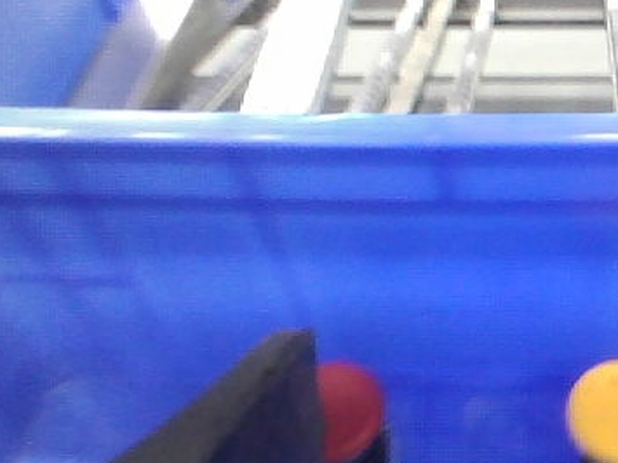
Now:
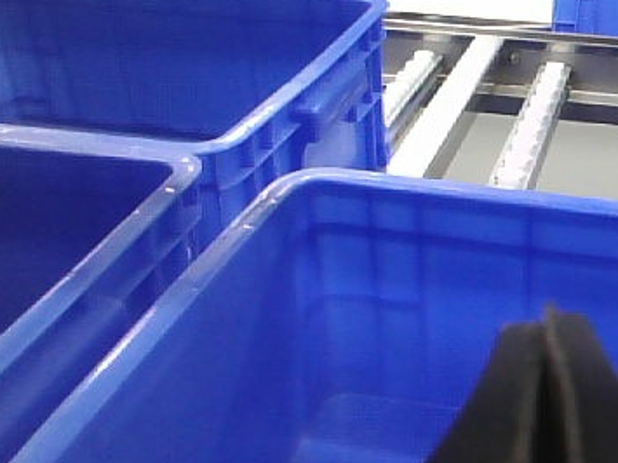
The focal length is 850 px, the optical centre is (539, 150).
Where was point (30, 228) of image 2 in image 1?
out of view
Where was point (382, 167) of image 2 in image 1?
[130, 2]
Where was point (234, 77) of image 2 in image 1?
out of view
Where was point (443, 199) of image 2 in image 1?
[89, 149]
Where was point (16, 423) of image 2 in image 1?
out of view
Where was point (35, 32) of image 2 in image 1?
out of view
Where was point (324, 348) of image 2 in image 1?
[12, 344]
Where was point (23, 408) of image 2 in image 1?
out of view
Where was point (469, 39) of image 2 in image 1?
out of view
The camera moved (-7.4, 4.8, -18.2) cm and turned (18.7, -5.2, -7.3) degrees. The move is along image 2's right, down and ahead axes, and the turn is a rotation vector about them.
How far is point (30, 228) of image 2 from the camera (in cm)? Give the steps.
In image 1: out of view, so can't triangulate
Depth by eye ≈ 53.0 cm
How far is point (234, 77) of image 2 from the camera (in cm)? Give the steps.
In image 1: out of view, so can't triangulate
Depth by eye ≈ 82.7 cm
